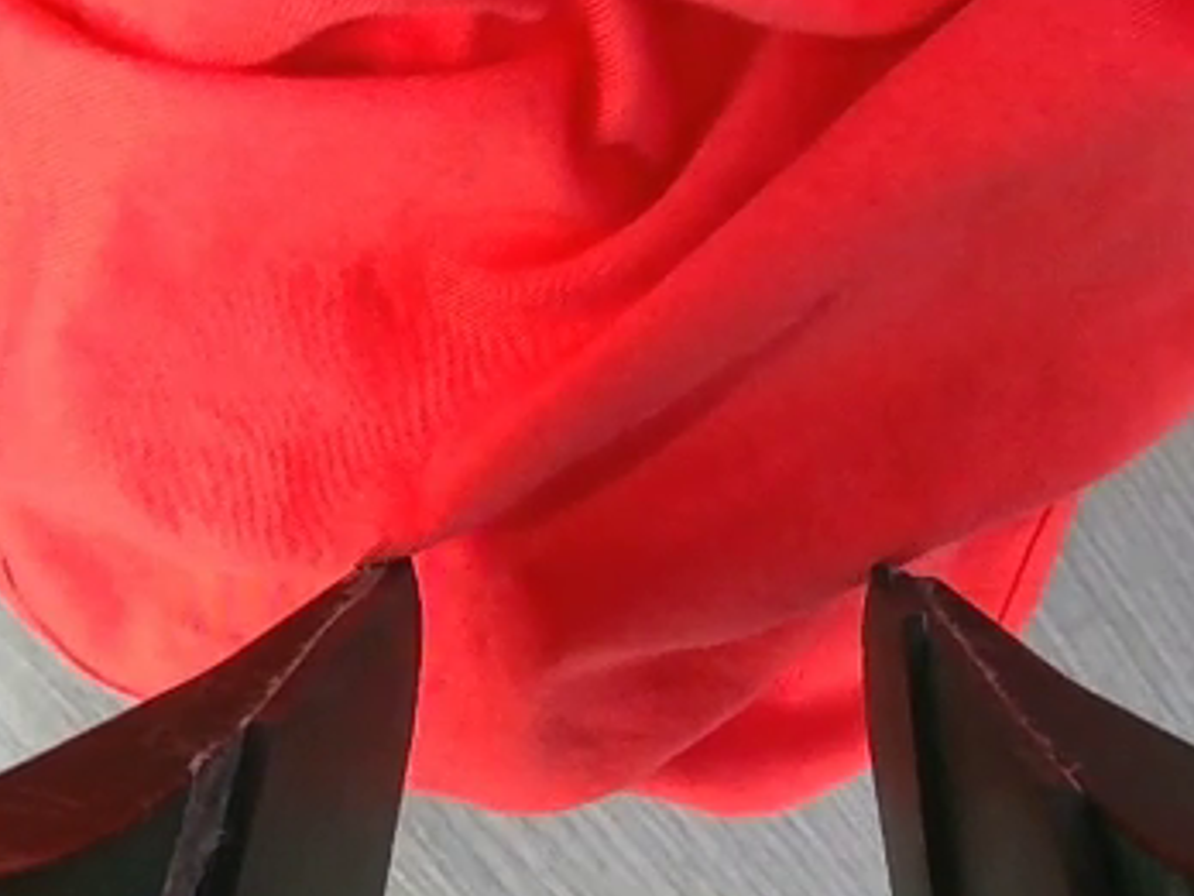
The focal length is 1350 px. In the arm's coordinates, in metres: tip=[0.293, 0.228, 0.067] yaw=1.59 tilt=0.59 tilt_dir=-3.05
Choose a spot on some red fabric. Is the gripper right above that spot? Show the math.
Red fabric: at (639, 121)
Where the gripper would land: (645, 606)
Offset right in the image ≈ 0.000 m
Offset up in the image ≈ 0.053 m
Image right, in the arm's axes = (cos(yaw), sin(yaw)) = (cos(1.59), sin(1.59)) = (-0.019, 1.000)
Image up, in the arm's axes = (-sin(yaw), cos(yaw)) = (-1.000, -0.019)
Move = offset right × image right + offset up × image up = 0.000 × (-0.019, 1.000) + 0.053 × (-1.000, -0.019) = (-0.053, -0.001) m
Goal = tip + move = (0.293, 0.228) + (-0.053, -0.001) = (0.240, 0.227) m
Distance to move = √((-0.053)² + (-0.001)²) = 0.053 m
Lined up (within 0.02 m)? 0.053 ≥ 0.02, so no
